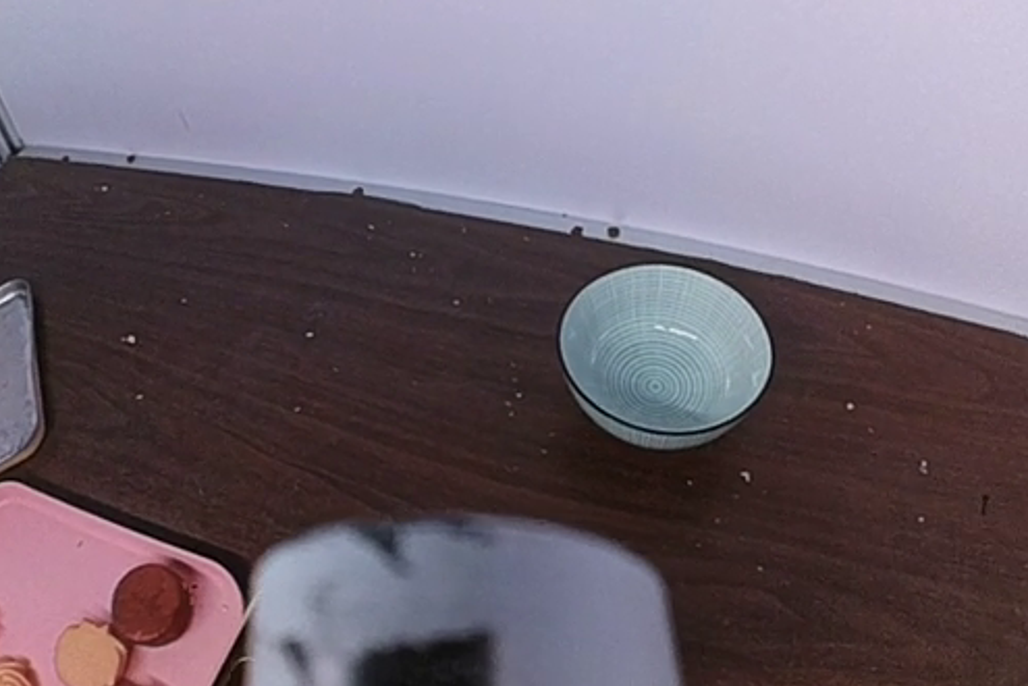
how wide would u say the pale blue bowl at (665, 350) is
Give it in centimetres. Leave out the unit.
10.9

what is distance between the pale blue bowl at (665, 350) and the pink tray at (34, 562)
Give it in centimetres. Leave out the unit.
39.4

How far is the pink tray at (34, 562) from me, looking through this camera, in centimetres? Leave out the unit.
32.8

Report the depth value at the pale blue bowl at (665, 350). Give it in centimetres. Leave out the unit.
39.4

